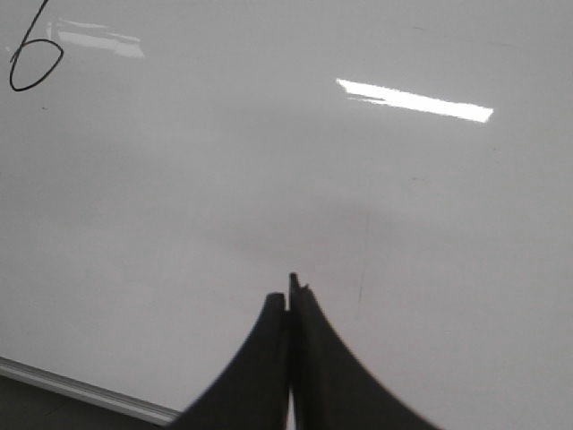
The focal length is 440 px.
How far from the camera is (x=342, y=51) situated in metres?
0.31

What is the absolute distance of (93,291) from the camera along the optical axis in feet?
1.28

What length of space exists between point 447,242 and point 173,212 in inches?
8.41

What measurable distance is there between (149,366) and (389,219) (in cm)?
25.1

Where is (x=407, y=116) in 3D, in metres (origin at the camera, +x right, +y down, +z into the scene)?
(0.087, -0.062, 0.309)

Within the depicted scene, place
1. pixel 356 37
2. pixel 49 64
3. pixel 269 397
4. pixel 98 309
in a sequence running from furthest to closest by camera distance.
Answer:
pixel 98 309, pixel 49 64, pixel 356 37, pixel 269 397

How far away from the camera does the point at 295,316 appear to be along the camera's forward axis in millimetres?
97

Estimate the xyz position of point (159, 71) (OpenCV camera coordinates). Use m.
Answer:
(-0.094, -0.101, 0.336)

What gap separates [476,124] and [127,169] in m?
0.27

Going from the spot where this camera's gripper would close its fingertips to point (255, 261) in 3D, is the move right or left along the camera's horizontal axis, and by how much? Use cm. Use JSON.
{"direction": "left", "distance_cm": 2.6}

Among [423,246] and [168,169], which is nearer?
[423,246]

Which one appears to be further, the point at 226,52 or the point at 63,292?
the point at 63,292

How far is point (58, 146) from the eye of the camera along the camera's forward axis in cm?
36.6

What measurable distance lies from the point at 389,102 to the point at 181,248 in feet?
0.66

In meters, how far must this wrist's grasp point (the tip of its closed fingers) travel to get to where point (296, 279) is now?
0.23

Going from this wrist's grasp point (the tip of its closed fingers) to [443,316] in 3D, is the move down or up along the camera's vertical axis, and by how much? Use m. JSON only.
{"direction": "down", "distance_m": 0.053}

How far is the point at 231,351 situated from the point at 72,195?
7.43 inches

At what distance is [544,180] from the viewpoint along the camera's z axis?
0.30 meters

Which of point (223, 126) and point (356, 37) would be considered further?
point (223, 126)

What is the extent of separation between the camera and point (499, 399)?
34.3 cm

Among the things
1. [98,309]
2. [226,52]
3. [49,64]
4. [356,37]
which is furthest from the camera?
[98,309]

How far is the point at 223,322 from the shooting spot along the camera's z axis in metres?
0.37

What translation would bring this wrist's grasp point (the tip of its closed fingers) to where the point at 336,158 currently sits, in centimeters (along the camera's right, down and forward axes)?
(3.6, -6.6, 20.9)

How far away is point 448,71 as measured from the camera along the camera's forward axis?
0.975 ft

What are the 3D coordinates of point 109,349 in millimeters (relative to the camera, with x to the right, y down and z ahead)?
(-158, 131, 403)

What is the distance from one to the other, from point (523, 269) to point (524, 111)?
11.1 centimetres

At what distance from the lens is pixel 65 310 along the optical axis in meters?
0.40
